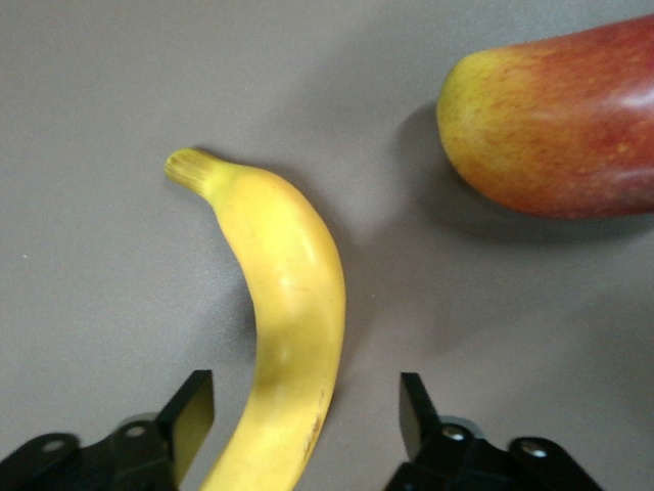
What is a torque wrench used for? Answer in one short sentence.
It is used to tighten bolts or nuts to a specific torque.

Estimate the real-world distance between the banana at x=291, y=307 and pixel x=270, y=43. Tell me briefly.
The banana at x=291, y=307 and pixel x=270, y=43 sit about 4.5 in from each other.

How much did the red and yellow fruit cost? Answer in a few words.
Can't tell from the photo.

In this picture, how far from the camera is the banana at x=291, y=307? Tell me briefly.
The z-distance from the camera to the banana at x=291, y=307 is 5.9 in.

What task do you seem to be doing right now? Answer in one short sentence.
I seem to be reaching to pick up a banana with my gripper.

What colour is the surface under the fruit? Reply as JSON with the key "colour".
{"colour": "grey"}

